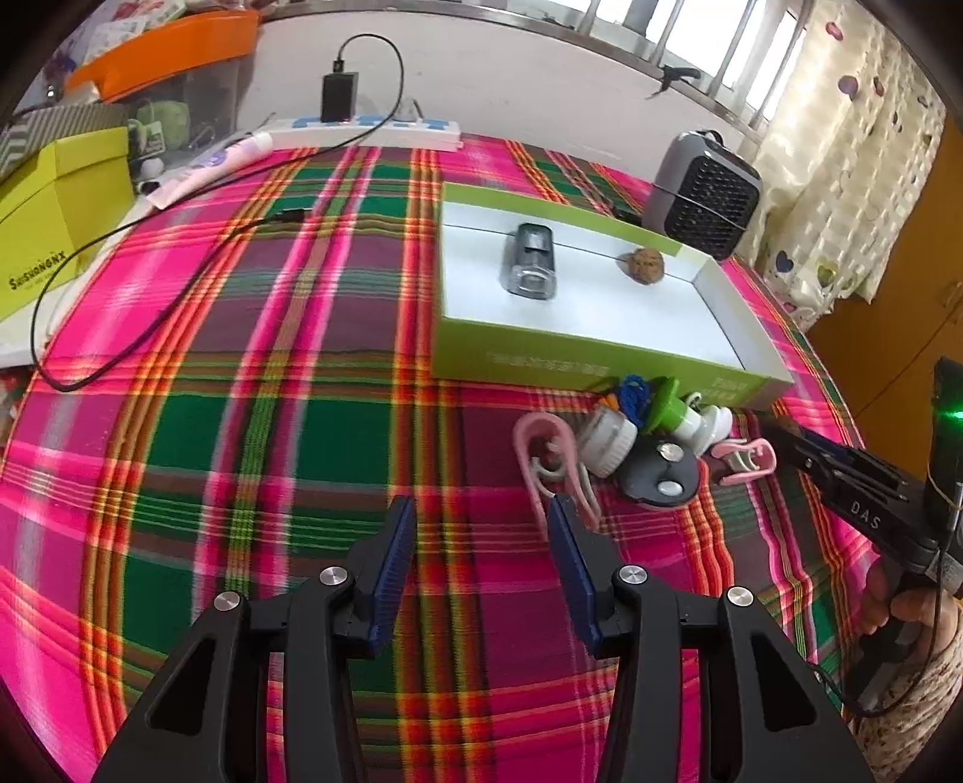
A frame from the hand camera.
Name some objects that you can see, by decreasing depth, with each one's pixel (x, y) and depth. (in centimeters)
- white power strip: [437, 135], 33.5 cm
- white plastic cap: [263, 141], 26.2 cm
- grey portable heater: [705, 197], 26.2 cm
- yellow green box: [600, 327], 21.2 cm
- pink clip: [754, 459], 16.7 cm
- white plastic cap: [715, 422], 14.8 cm
- pink clip: [559, 438], 14.5 cm
- black round device: [659, 471], 14.2 cm
- white plastic cap: [605, 441], 13.8 cm

